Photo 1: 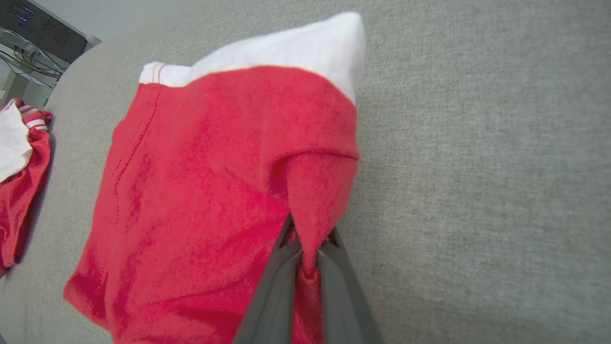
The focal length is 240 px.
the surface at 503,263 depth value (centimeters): 8.9
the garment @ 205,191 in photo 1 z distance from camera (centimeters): 12.3
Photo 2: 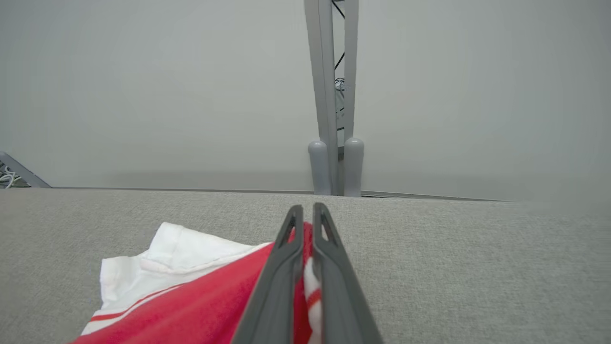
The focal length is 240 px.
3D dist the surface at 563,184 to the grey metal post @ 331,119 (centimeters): 48.9
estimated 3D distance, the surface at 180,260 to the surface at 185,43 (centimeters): 31.7
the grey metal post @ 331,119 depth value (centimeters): 42.1
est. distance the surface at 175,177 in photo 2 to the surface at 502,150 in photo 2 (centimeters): 70.7
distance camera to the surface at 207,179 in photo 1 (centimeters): 12.3
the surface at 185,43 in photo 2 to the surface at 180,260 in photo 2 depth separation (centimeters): 14.2
